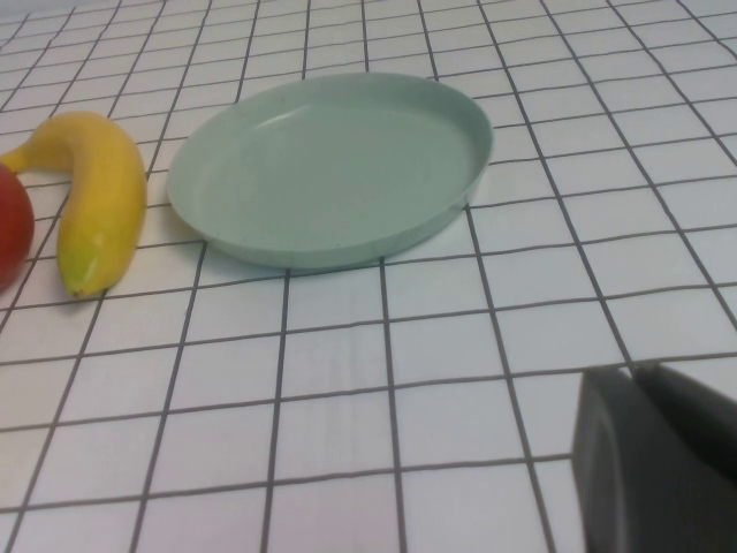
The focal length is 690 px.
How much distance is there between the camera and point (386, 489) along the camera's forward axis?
244mm

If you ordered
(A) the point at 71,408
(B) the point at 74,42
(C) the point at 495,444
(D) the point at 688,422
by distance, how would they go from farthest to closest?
(B) the point at 74,42 → (A) the point at 71,408 → (C) the point at 495,444 → (D) the point at 688,422

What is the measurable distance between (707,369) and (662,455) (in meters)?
0.201

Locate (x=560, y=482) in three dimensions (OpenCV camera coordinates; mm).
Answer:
(68, 67, 237)

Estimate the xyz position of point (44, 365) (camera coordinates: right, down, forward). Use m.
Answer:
(-0.140, 0.036, 0.312)

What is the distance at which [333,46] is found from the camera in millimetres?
515

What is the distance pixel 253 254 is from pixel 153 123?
0.602 feet

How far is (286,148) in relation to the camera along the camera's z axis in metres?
0.414

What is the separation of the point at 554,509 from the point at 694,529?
17.1 centimetres

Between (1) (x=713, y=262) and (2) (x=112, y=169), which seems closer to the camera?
(1) (x=713, y=262)

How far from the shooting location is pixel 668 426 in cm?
9.3

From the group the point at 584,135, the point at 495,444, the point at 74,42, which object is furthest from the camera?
the point at 74,42

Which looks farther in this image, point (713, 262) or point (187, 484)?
point (713, 262)

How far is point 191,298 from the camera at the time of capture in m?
0.331

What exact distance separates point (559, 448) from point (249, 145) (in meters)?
0.264

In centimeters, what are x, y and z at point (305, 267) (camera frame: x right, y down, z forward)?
(-2.5, -0.8, 32.8)

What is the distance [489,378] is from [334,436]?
0.213ft

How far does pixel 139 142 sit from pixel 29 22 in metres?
0.300

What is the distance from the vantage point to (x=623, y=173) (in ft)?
1.176

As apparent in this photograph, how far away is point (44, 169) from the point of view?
43.5cm

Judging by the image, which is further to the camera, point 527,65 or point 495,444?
point 527,65

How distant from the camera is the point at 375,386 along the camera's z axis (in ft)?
0.912

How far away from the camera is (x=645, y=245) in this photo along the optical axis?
0.317 m
